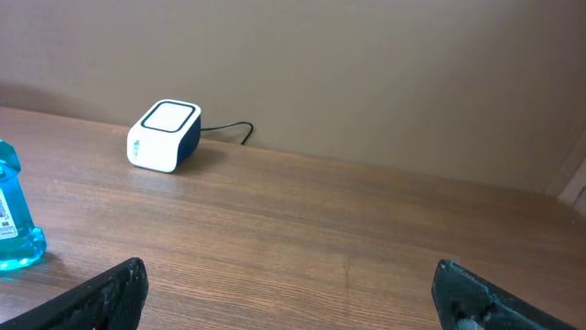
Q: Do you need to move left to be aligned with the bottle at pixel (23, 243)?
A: Yes
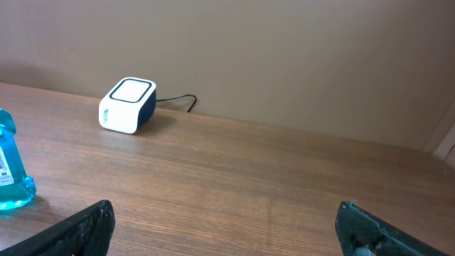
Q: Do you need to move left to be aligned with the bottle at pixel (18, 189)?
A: Yes
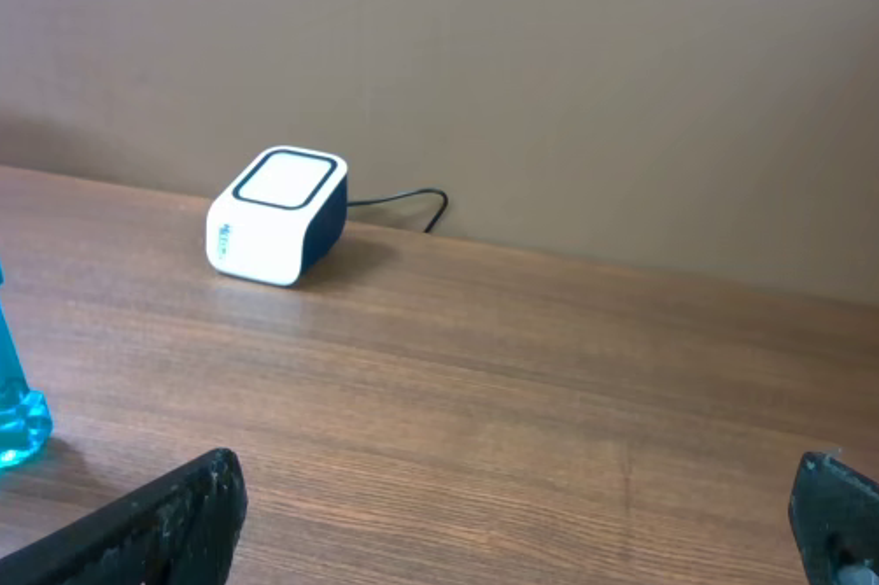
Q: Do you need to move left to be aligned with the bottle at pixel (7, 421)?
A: Yes
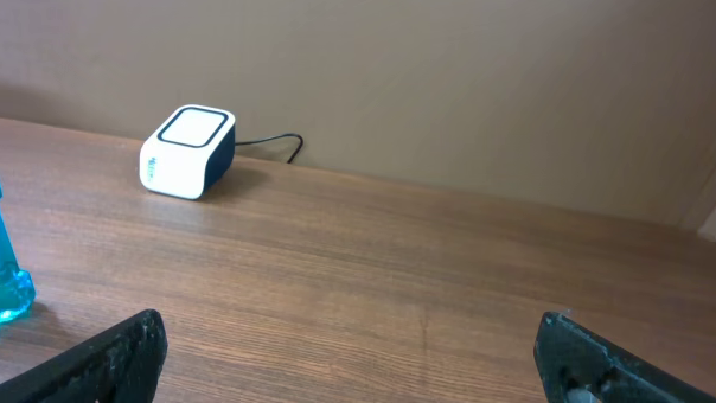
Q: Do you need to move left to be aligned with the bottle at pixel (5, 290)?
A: Yes
